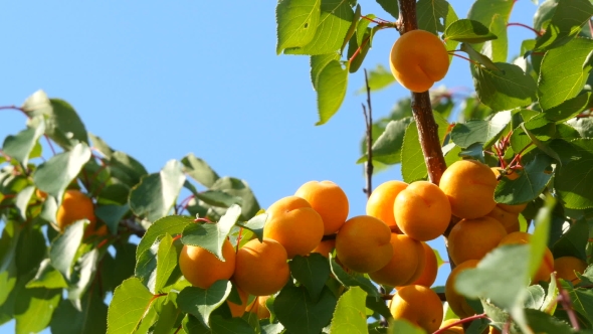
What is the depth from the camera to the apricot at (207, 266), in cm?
158.6
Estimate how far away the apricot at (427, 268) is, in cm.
170.6
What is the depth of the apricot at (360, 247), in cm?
163.0
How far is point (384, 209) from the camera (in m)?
1.692
